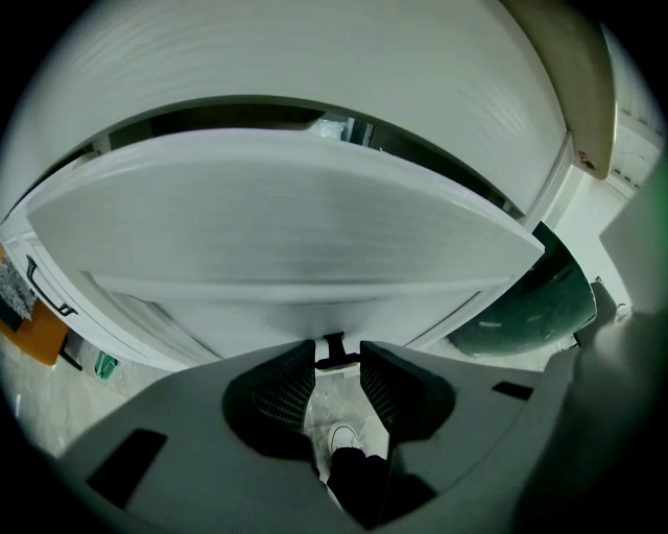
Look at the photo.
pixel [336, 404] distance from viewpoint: 42 centimetres
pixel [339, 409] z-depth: 40 centimetres
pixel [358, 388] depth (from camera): 45 centimetres
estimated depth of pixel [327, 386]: 45 centimetres
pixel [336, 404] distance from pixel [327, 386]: 7 centimetres
